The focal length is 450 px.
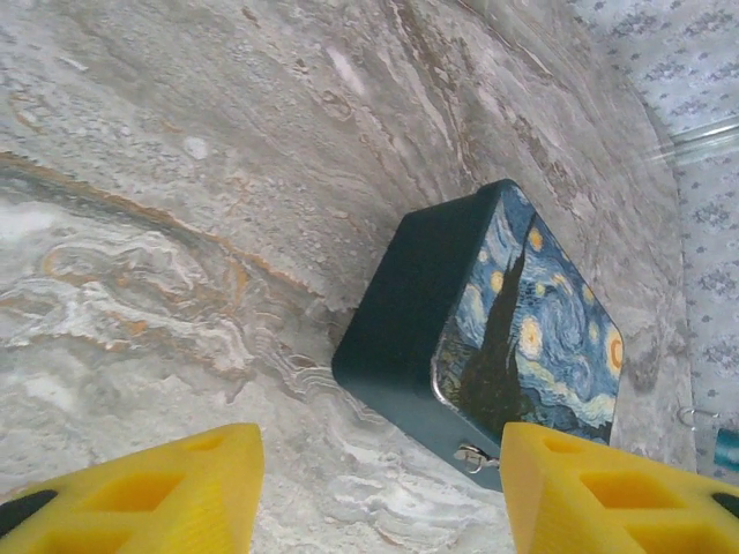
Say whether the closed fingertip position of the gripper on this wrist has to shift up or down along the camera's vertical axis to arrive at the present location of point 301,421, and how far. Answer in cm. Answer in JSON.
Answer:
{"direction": "down", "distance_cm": 3.8}

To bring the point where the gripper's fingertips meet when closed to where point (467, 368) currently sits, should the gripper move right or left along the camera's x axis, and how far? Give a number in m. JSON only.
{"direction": "right", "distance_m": 0.042}

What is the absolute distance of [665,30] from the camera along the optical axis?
21.80 inches

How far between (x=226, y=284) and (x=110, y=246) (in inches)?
2.00

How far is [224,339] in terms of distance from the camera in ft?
0.675

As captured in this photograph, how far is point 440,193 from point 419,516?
21.3cm

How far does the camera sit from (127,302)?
0.180 m

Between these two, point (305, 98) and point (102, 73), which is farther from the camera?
point (305, 98)

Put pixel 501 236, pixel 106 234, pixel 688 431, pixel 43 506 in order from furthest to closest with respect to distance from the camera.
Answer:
pixel 688 431, pixel 501 236, pixel 106 234, pixel 43 506

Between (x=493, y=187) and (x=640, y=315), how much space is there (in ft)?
1.433

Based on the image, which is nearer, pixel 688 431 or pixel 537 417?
pixel 537 417

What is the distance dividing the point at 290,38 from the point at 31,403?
0.213m

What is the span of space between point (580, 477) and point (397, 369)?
0.133m

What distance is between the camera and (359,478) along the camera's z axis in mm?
248

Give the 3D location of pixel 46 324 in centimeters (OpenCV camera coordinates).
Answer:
(-11.6, 1.7, 16.2)

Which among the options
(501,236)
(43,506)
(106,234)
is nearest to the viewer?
(43,506)

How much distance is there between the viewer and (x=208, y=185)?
20.9 cm

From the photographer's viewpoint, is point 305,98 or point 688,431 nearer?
point 305,98

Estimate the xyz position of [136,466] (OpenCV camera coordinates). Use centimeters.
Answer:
(-3.7, 3.0, 7.2)

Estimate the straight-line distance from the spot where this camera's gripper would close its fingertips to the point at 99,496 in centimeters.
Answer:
5.0

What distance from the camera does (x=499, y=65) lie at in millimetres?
396

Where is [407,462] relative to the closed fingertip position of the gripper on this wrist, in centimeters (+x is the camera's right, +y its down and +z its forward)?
(2.2, 7.7, 17.9)

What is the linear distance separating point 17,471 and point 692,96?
849mm

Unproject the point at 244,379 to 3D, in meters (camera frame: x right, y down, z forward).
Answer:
(-0.057, 0.047, 0.210)

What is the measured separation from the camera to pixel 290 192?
0.783 ft

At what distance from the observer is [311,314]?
0.239m

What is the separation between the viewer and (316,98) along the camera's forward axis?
0.257m
